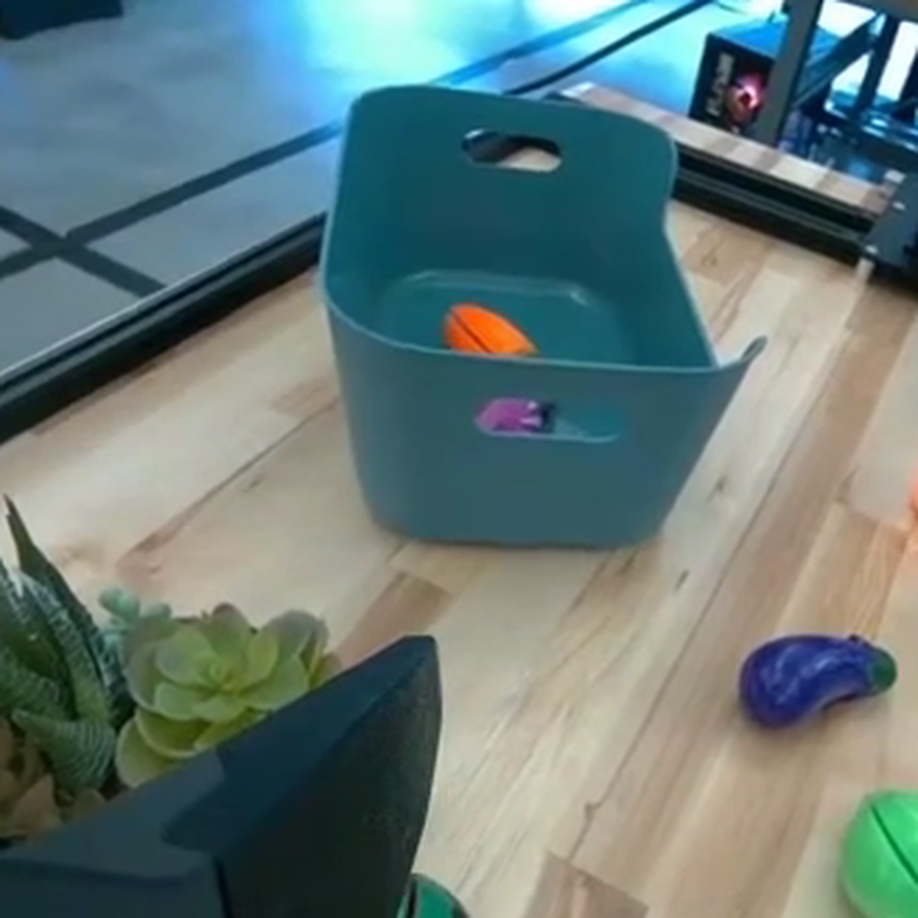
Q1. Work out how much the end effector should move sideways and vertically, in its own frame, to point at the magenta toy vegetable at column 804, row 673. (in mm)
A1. right: 76, then down: 134

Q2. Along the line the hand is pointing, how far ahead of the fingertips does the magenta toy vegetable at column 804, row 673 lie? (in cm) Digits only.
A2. 23.3

